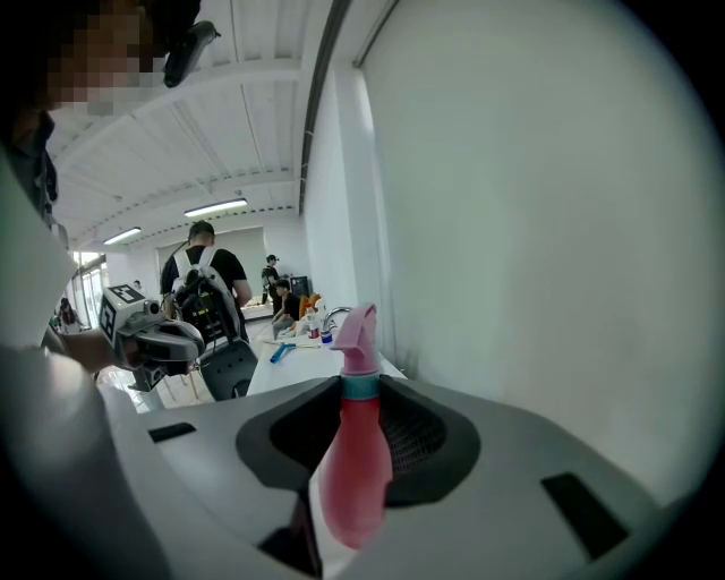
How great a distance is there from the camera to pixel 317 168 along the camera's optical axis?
1.43 metres

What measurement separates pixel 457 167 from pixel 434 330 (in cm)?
53.8

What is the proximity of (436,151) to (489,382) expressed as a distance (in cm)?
71.5

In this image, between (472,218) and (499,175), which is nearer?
(499,175)

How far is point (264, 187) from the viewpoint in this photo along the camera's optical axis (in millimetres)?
2684

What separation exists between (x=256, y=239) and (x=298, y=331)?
3.06 metres

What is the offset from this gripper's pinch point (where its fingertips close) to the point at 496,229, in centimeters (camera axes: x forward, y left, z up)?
(22.4, -32.6, 20.4)

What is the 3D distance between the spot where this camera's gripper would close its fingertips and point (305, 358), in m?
0.73

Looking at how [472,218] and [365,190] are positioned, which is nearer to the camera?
[472,218]

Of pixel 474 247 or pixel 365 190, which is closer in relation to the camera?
pixel 474 247

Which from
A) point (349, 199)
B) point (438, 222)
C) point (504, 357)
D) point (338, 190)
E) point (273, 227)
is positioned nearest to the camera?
point (504, 357)

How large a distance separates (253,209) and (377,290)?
4.02 m

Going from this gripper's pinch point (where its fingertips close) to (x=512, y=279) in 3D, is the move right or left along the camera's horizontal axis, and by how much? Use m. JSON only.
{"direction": "right", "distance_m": 0.350}

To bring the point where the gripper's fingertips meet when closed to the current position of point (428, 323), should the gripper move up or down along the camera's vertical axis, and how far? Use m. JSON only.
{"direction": "down", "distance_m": 0.063}

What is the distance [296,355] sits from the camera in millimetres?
780

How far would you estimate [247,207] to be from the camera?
3232 millimetres

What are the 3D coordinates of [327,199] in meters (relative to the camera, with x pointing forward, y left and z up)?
(1.120, 0.241, 0.663)

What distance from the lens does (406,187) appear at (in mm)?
608

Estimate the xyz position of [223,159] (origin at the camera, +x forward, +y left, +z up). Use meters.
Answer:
(1.589, 1.880, 1.826)

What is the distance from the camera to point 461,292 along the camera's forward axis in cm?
46.6

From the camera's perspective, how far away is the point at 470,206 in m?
0.38

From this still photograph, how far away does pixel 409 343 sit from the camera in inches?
30.10

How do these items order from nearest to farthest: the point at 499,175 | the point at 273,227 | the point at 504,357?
the point at 499,175 → the point at 504,357 → the point at 273,227

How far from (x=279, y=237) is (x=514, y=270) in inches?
167.02

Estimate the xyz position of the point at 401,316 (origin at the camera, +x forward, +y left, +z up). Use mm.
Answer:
(802, -190, -113)

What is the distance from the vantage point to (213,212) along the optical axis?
2958mm

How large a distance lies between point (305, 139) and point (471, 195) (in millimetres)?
2275
